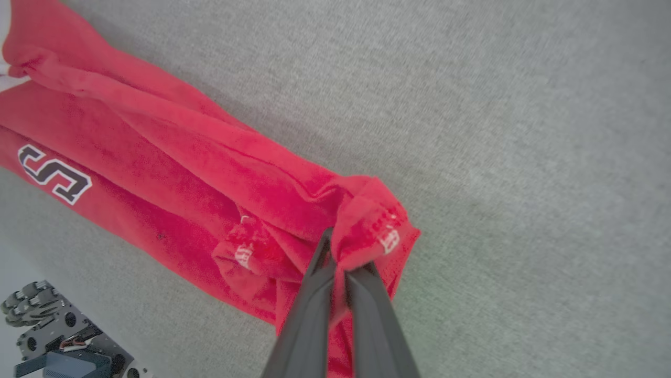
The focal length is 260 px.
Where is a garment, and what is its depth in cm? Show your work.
Pixel: (119, 139)
Edge pixels: (138, 246), (224, 111)
Apparent size = √((224 - 138)² + (246 - 111)²) = 160 px
Actual size ≈ 9.8 cm
Distance from the camera = focal length · actual size / apparent size = 260 · 9.8 / 160 = 15.9 cm
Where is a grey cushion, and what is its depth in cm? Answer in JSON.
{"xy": [490, 101], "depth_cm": 14.6}
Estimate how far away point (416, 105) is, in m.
0.149
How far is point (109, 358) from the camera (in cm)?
41.6
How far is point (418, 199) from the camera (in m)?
0.146
